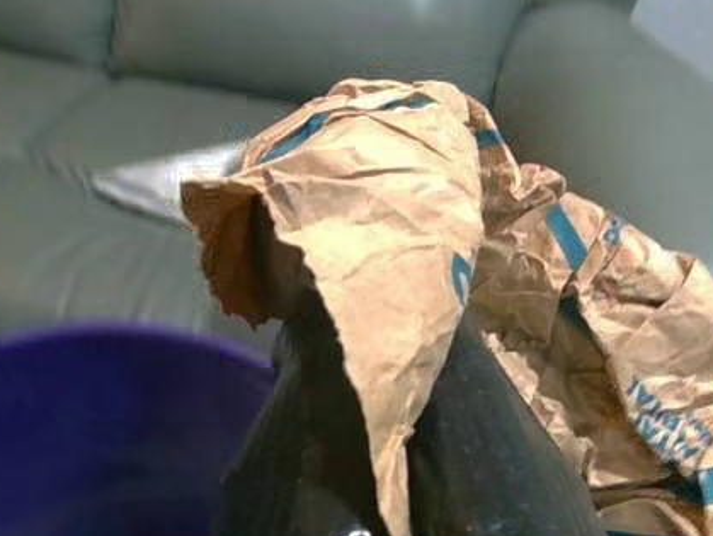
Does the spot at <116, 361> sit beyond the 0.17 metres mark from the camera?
Yes
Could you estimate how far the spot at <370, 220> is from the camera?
Roughly 0.075 metres
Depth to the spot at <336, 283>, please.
Roughly 0.064 metres
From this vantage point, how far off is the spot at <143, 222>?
Roughly 0.674 metres
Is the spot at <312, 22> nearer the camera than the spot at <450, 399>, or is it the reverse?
The spot at <450, 399>
